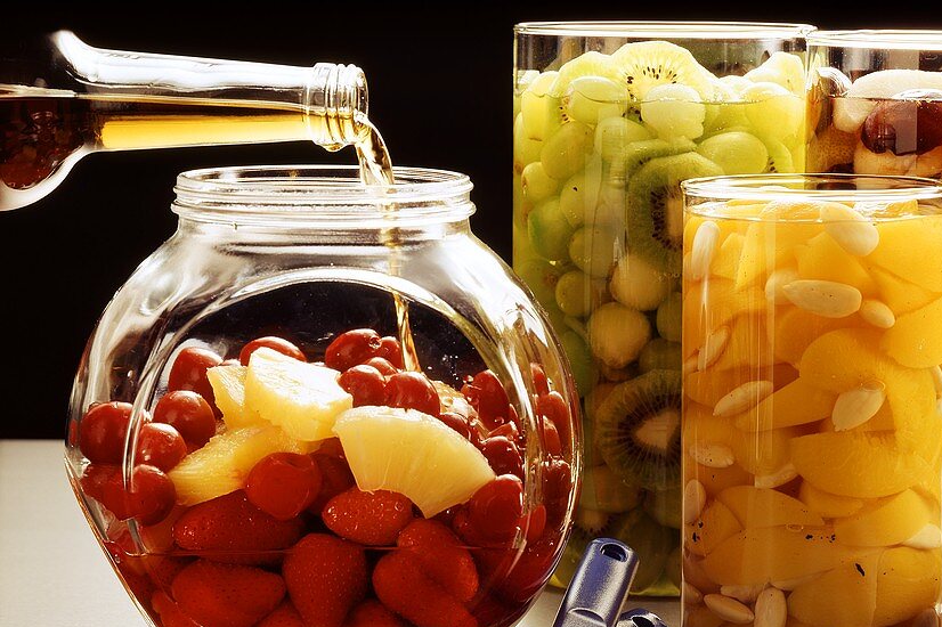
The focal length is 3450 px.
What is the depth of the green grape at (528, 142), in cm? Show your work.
Edge pixels: (521, 115), (520, 168)
Physical size ≈ 2.0 cm
Size in the image = √((521 - 520)² + (168 - 115)²) = 53 px
Distance = focal length × physical size / size in the image = 3450 × 2.0 / 53 = 130.2 cm
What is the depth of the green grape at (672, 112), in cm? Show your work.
Edge pixels: (640, 111), (705, 111)
Physical size ≈ 2.4 cm
Size in the image = 705 - 640 = 65 px
Distance = focal length × physical size / size in the image = 3450 × 2.4 / 65 = 127.4 cm
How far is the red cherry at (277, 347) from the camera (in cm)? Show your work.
Edge pixels: (239, 358), (303, 353)
Physical size ≈ 2.2 cm
Size in the image = √((303 - 239)² + (358 - 353)²) = 64 px
Distance = focal length × physical size / size in the image = 3450 × 2.2 / 64 = 118.6 cm
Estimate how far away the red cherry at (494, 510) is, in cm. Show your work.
Edge pixels: (497, 476), (497, 545)
Physical size ≈ 2.3 cm
Size in the image = 545 - 476 = 69 px
Distance = focal length × physical size / size in the image = 3450 × 2.3 / 69 = 115.0 cm
